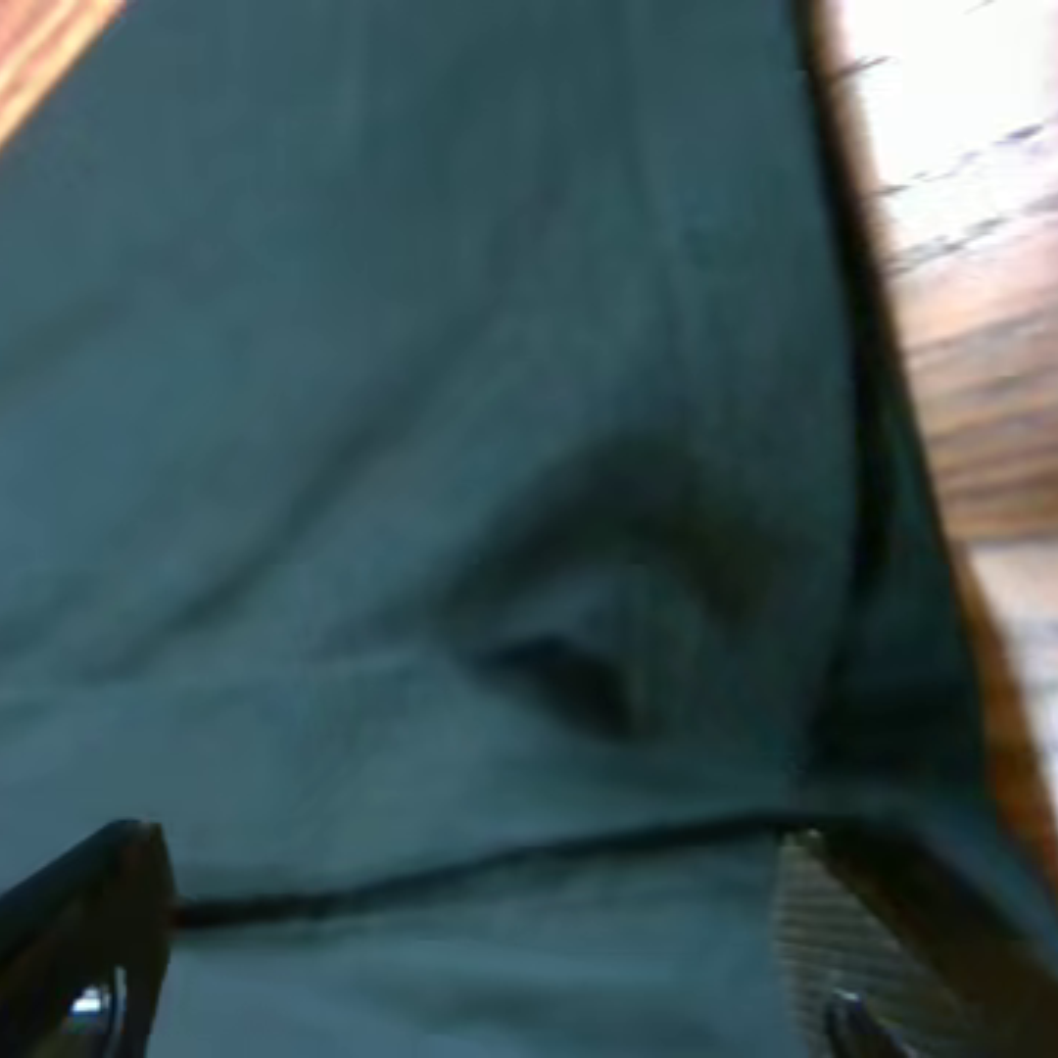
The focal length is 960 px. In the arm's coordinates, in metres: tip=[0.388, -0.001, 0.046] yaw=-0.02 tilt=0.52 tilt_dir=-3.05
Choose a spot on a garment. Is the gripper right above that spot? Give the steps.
Garment: at (312, 515)
Spot straight below the gripper: (650, 629)
Offset right in the picture ≈ -0.060 m
Offset up in the picture ≈ 0.002 m
Picture right, in the arm's axes = (cos(yaw), sin(yaw)) = (cos(-0.02), sin(-0.02)) = (1.000, -0.020)
Picture up, in the arm's axes = (-sin(yaw), cos(yaw)) = (0.020, 1.000)
Move = offset right × picture right + offset up × picture up = -0.060 × (1.000, -0.020) + 0.002 × (0.020, 1.000) = (-0.060, 0.003) m
Goal = tip + move = (0.388, -0.001) + (-0.060, 0.003) = (0.328, 0.002) m
Distance to move = √((-0.060)² + 0.003²) = 0.060 m
Lined up (within 0.02 m)? 0.060 ≥ 0.02, so no
